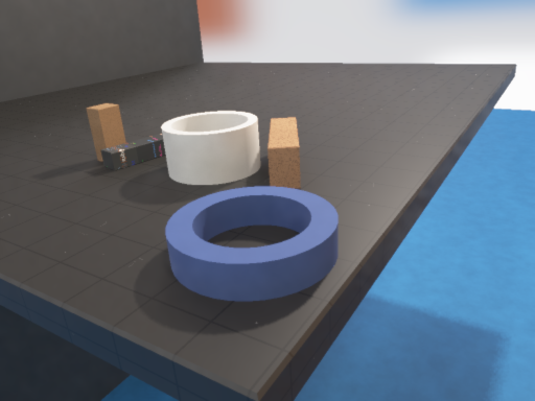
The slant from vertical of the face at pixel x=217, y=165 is 0 deg.
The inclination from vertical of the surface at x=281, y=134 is 90 deg.
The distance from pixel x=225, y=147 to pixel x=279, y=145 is 2 inches.
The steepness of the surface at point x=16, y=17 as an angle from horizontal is 90 deg.
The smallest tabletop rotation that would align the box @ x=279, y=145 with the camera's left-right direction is 88 deg.
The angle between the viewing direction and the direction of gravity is 66 deg.
